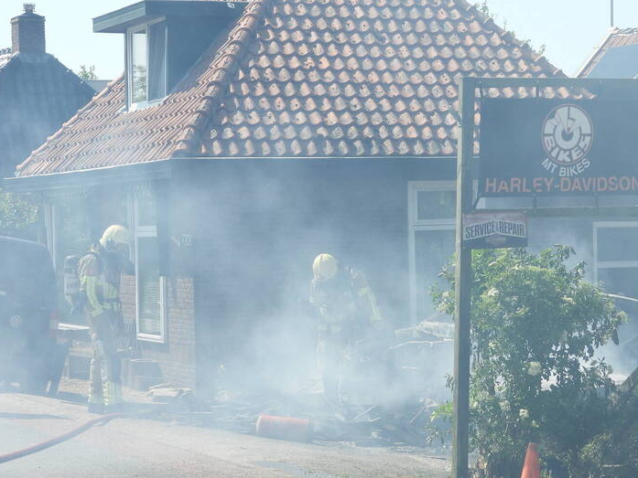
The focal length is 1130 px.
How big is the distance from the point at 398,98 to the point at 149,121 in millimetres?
3523

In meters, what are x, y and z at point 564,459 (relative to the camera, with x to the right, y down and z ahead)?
(1.99, 1.79, 9.11)

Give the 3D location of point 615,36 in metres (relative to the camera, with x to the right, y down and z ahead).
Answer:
(6.49, -4.45, 24.38)

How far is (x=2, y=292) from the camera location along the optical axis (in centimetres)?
1398

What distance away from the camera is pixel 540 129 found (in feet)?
30.4

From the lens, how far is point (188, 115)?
14.4 m

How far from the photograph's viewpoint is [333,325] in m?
12.8

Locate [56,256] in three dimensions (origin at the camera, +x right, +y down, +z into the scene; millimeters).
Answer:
(-4293, 282, 18695)

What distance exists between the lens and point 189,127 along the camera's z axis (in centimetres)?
1386

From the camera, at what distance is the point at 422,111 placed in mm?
15321

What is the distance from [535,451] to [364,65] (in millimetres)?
8205

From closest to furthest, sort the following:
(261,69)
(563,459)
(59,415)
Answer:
(563,459) → (59,415) → (261,69)

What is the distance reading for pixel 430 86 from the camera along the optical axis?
51.9ft

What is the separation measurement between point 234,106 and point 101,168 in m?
2.25

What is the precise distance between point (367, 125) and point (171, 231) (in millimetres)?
2932

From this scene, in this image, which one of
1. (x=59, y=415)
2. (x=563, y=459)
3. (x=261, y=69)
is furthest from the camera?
(x=261, y=69)

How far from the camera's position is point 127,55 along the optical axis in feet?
58.2

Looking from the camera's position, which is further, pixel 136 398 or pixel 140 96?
pixel 140 96

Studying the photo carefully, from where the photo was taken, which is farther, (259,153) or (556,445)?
(259,153)

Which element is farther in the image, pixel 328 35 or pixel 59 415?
pixel 328 35

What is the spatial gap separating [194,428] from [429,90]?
6.19 metres

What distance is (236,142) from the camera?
14.0 meters

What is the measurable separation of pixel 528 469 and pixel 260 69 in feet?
26.0
